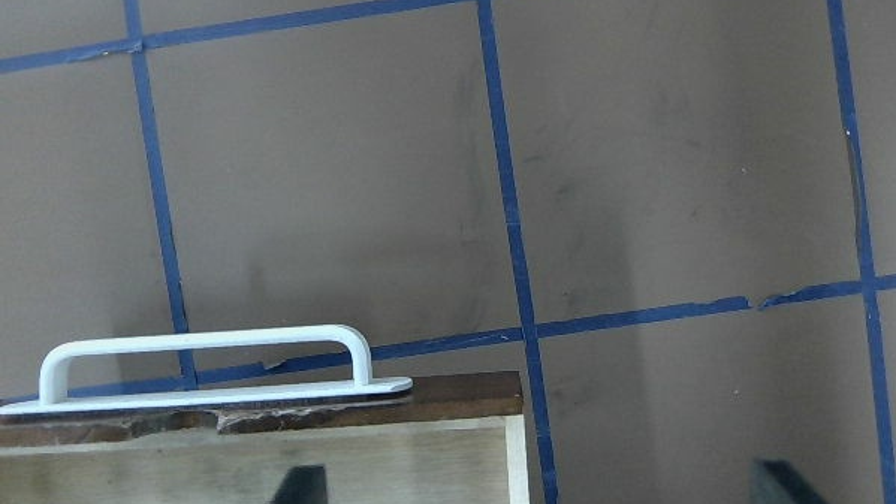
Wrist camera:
Q1. Gripper needs to go left or right to reach the handle at pixel [54, 371]?
A1. Left

